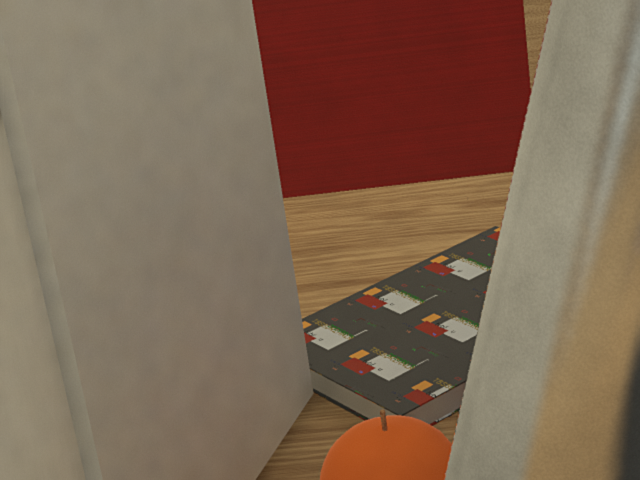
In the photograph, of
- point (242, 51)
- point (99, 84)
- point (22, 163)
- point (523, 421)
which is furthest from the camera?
point (242, 51)

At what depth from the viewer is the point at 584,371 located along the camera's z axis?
0.464 meters

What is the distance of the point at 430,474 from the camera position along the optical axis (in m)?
0.744

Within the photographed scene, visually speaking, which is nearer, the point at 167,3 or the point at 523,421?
the point at 523,421

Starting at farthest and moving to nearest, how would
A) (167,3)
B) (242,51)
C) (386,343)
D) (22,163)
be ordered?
1. (386,343)
2. (242,51)
3. (167,3)
4. (22,163)

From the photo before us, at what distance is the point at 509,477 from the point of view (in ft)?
1.597

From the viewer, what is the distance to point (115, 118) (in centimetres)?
69.7

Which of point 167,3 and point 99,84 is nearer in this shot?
point 99,84

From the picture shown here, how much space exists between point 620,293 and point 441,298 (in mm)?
522

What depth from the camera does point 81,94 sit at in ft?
2.199

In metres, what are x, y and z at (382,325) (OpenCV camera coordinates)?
(0.036, 0.049, 0.953)

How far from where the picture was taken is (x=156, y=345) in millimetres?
739

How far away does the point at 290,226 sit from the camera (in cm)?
113.6

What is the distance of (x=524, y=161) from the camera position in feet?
1.521

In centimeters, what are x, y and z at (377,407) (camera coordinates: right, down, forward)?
(3.1, 8.9, 88.0)

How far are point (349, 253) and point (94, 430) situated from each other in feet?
1.370

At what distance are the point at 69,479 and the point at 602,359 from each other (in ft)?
0.877

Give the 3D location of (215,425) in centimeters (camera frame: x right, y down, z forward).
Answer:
(-5.1, 9.0, 80.1)

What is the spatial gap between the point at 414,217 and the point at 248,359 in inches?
12.35

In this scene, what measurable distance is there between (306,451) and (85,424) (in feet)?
0.686

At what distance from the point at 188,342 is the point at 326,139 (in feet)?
5.316

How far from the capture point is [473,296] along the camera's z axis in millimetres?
971
